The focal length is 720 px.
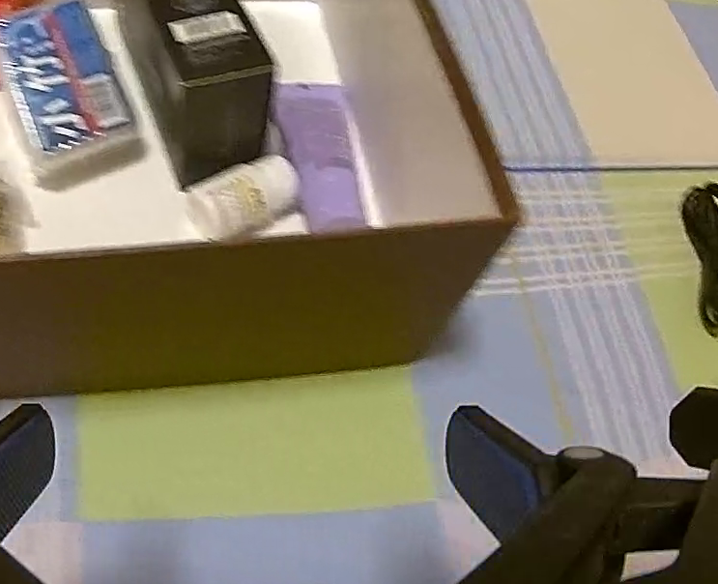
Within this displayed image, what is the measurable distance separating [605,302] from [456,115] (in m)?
0.161

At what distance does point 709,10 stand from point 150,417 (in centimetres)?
55.7

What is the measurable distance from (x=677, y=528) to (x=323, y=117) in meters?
0.312

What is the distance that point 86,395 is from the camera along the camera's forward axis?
287 mm

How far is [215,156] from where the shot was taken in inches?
12.90

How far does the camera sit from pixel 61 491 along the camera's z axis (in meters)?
0.266

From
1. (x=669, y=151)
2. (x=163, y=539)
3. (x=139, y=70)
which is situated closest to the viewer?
(x=163, y=539)

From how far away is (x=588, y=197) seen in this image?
0.405m

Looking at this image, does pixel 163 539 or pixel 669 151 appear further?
pixel 669 151

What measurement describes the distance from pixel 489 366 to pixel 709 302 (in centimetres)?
14.7

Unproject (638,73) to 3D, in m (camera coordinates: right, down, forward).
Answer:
(0.205, -0.151, 0.474)

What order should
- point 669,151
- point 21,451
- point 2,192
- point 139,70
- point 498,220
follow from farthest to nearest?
point 669,151, point 139,70, point 2,192, point 498,220, point 21,451

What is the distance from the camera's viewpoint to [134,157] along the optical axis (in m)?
0.349

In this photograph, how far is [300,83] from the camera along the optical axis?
394mm

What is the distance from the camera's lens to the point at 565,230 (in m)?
0.389

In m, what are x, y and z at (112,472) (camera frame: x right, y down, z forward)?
(-0.098, 0.075, 0.275)

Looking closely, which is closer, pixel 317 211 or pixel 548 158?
pixel 317 211

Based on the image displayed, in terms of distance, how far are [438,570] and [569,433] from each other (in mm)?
93

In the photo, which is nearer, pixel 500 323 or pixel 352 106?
pixel 500 323

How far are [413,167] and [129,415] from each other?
6.32 inches

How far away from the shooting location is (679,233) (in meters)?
0.409

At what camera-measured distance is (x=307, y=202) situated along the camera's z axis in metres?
0.339

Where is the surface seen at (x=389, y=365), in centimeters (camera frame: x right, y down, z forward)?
(1.4, 3.3, 32.6)
